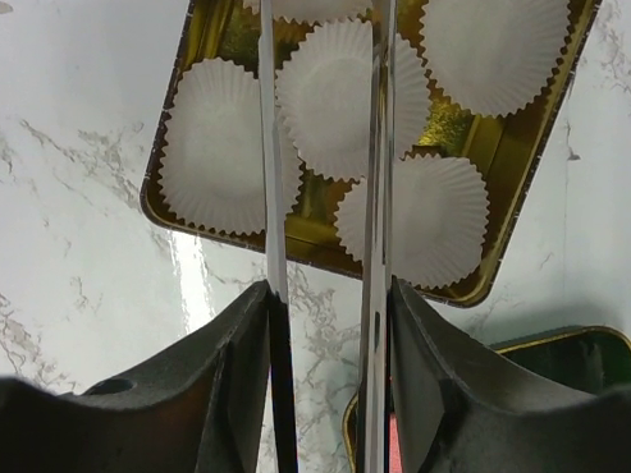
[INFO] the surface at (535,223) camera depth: 29.4 cm
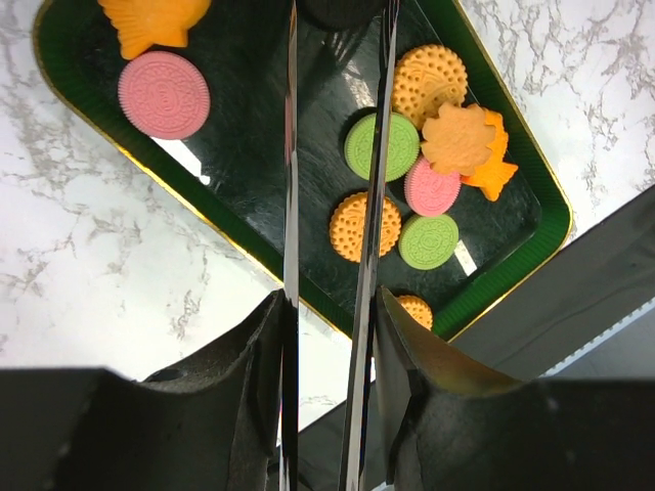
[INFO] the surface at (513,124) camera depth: 25.3 cm
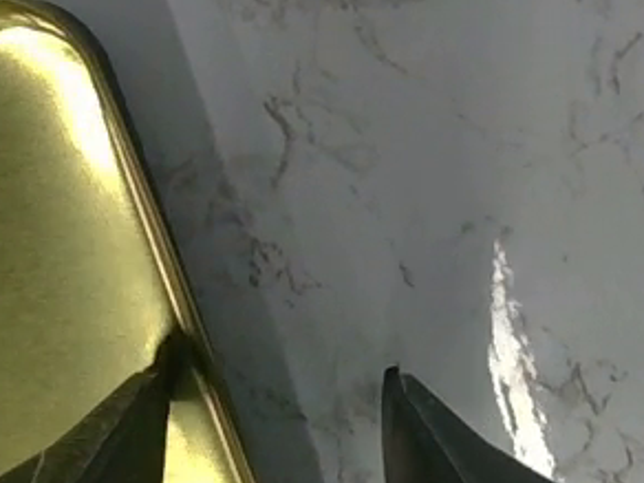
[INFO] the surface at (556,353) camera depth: 15.1 cm
